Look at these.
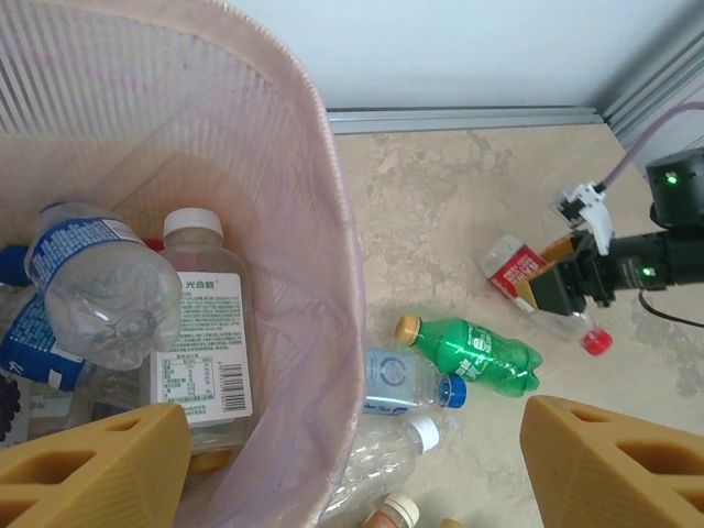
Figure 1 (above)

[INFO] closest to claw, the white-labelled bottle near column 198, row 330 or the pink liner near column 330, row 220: The pink liner
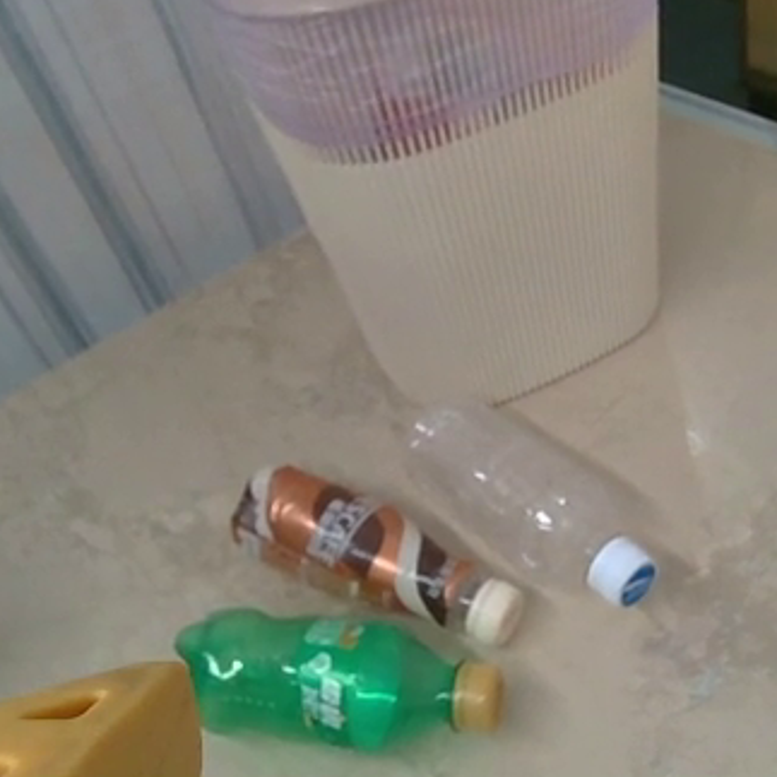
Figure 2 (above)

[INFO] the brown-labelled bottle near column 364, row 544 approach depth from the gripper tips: 33 cm
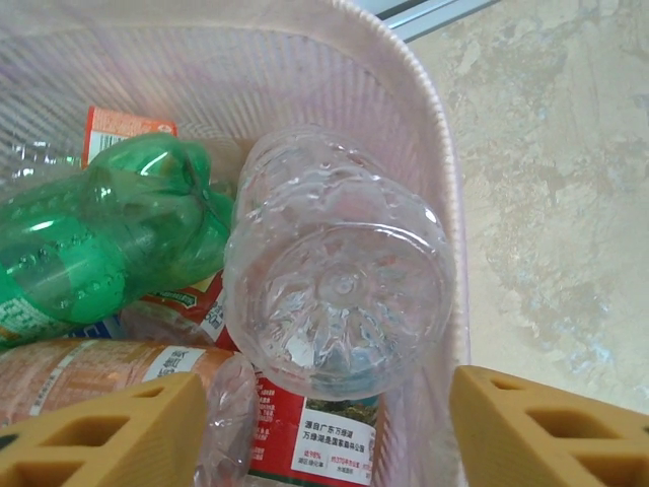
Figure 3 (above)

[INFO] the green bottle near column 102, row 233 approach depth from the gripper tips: 6 cm
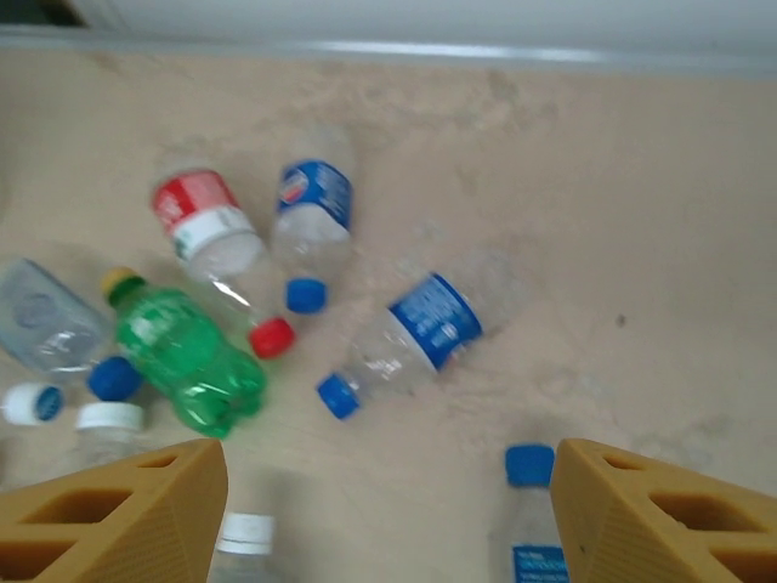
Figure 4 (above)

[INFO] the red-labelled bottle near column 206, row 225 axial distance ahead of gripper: 26 cm
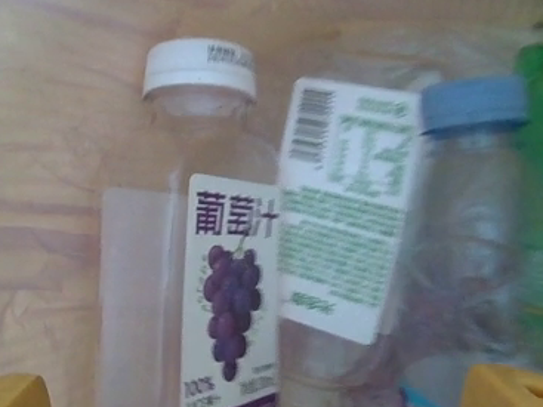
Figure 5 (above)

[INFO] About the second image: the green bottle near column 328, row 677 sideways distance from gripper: Left by 9 cm
